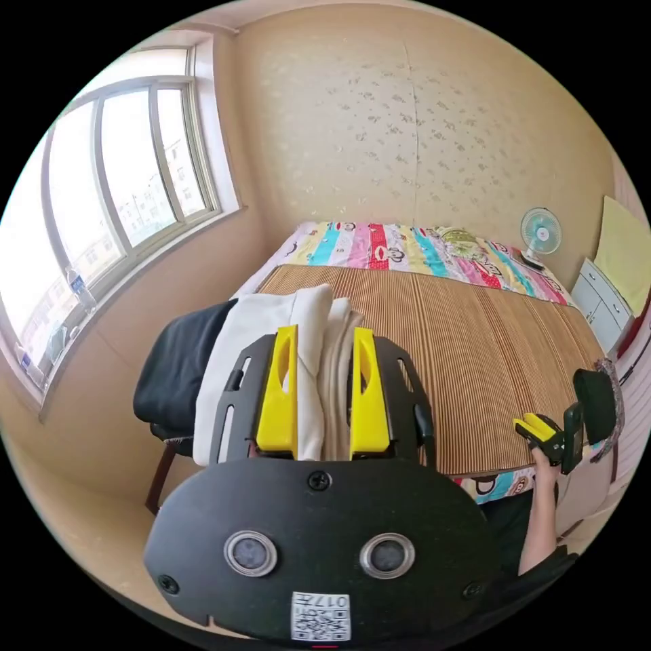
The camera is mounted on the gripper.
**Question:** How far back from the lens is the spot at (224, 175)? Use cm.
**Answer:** 109.7

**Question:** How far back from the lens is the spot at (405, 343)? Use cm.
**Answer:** 59.1

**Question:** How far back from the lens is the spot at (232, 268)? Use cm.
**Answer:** 136.1

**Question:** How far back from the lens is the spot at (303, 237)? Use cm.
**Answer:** 129.5

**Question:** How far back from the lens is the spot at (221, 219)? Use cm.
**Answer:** 114.3

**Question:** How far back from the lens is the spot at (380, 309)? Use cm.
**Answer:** 71.2

